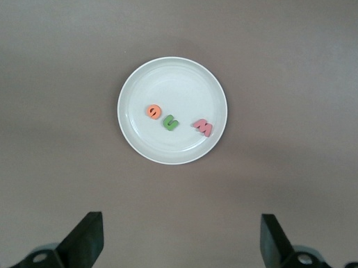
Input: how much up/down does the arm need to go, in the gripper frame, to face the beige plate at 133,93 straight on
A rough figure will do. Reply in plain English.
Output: 3 in up in the wrist view.
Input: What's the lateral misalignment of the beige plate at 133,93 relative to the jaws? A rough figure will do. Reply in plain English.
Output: Around 4 in left.
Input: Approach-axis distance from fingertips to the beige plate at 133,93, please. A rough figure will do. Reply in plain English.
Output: 13 in from the fingertips.
